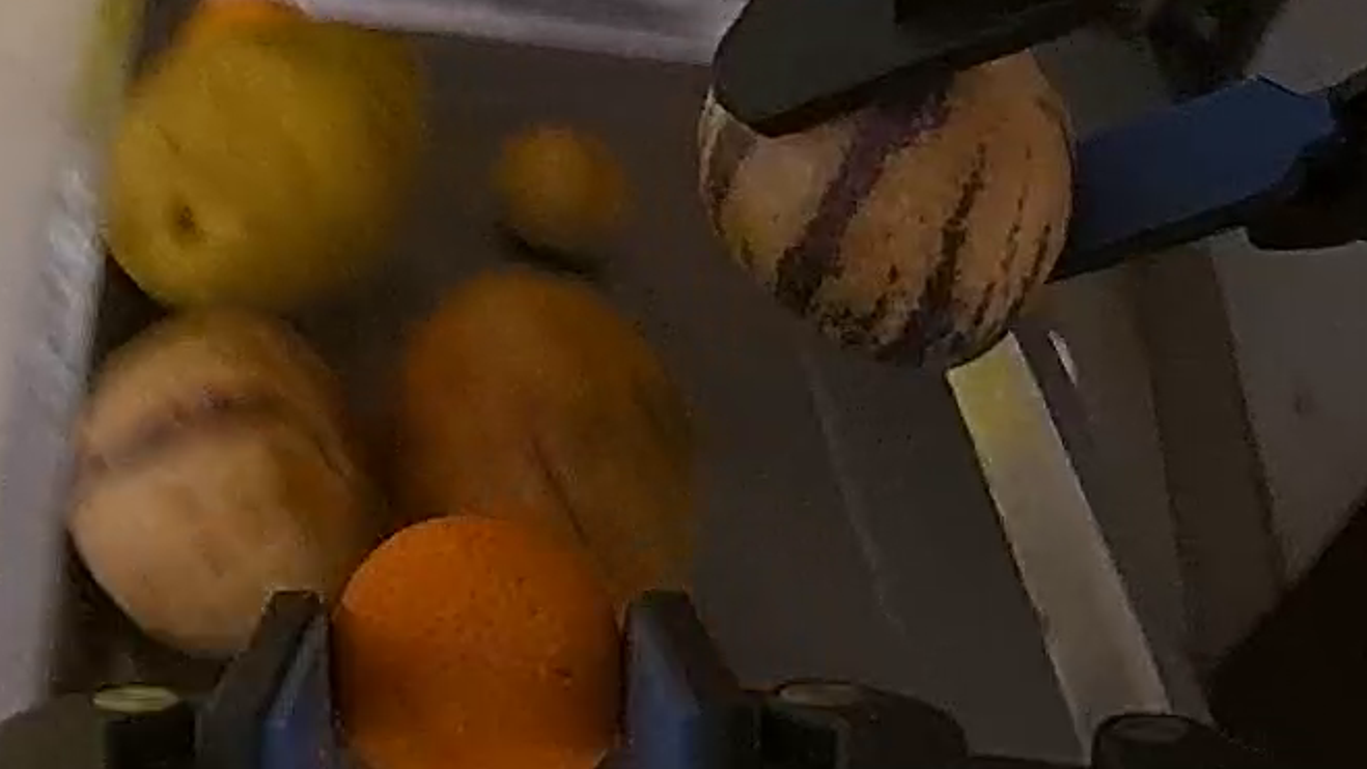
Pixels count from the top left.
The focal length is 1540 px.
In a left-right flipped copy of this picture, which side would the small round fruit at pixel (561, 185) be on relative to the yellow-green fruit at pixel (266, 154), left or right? Left.
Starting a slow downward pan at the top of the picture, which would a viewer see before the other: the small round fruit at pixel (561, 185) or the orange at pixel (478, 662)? The small round fruit.
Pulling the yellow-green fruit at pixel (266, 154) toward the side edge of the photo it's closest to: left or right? Left.
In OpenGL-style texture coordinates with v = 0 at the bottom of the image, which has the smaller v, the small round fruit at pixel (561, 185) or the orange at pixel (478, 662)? The orange.
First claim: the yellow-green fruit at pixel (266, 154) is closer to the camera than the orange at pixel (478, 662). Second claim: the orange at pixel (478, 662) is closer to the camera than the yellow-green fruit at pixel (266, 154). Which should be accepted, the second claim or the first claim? The second claim.
